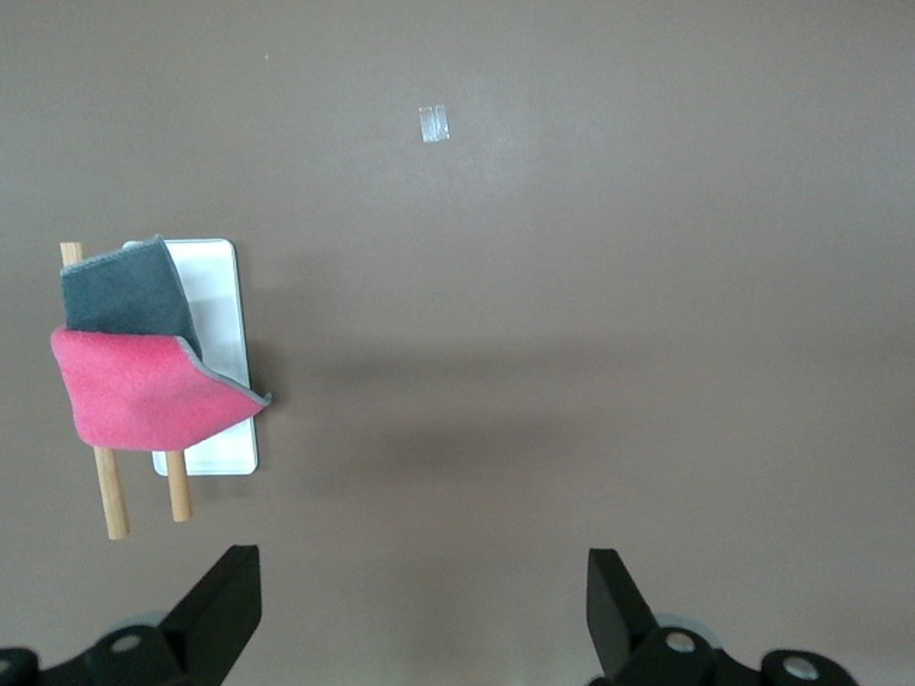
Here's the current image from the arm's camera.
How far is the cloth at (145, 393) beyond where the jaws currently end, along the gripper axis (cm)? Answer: Approx. 26.3 cm.
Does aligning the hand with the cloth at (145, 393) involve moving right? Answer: No.
